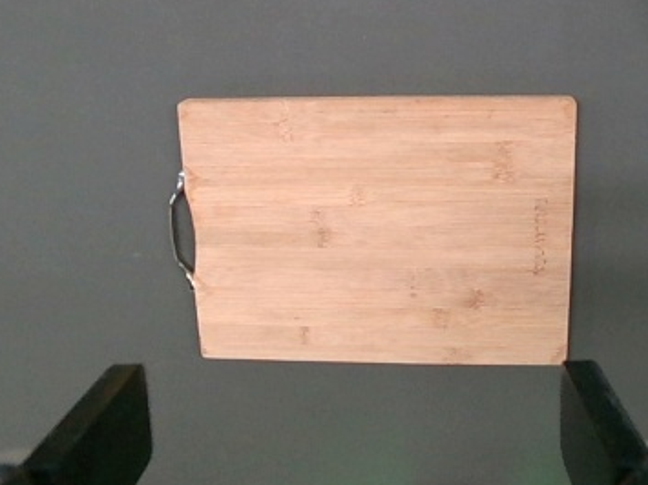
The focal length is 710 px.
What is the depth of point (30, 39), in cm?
60.7
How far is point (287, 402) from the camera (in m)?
0.665
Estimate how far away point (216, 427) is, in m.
0.676
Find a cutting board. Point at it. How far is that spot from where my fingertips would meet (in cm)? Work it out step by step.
Where the fingertips would meet: pixel (357, 407), depth: about 16.4 cm
Cutting board: pixel (373, 228), depth: about 61.2 cm
Forward = object depth - fingertip depth = 61.2 - 16.4 = 44.8 cm
Right of the fingertips: about -1.4 cm
Down from the fingertips: about 1.4 cm
Distance = sqrt(forward^2 + right^2 + down^2) = sqrt(44.8^2 + (-1.4)^2 + 1.4^2) = 44.8 cm
